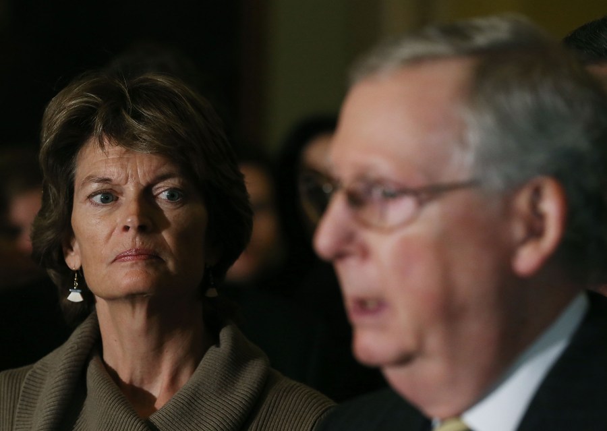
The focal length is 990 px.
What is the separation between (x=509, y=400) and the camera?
2033mm

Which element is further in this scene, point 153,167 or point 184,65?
point 184,65

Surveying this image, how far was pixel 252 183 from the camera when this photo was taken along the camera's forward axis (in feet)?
18.2

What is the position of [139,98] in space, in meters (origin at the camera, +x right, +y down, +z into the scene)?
(-0.53, -0.38, 3.22)

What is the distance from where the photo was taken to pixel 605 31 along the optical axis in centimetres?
305

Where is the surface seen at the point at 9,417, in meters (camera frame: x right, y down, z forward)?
(-0.98, 0.68, 3.30)

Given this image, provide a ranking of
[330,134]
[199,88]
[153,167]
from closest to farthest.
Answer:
[153,167]
[199,88]
[330,134]

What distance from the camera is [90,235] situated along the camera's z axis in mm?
3092

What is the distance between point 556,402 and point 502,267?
294 millimetres

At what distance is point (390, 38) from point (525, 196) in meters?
0.49

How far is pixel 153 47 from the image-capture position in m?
5.70

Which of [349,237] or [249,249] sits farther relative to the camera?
[249,249]

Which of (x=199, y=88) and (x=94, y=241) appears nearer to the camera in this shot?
(x=94, y=241)

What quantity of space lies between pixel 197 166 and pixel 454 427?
4.61 feet

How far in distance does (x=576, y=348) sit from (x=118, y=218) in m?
1.53

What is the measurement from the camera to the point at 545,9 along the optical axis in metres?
6.07

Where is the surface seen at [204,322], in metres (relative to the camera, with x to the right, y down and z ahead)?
(-0.34, 0.37, 3.39)

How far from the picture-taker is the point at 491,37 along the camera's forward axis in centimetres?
204

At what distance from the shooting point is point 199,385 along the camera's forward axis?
312 centimetres

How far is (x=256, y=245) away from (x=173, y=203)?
2631mm

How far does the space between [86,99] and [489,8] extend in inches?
175

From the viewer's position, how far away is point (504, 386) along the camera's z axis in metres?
2.04

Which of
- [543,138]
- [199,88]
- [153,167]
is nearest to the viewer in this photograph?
[543,138]
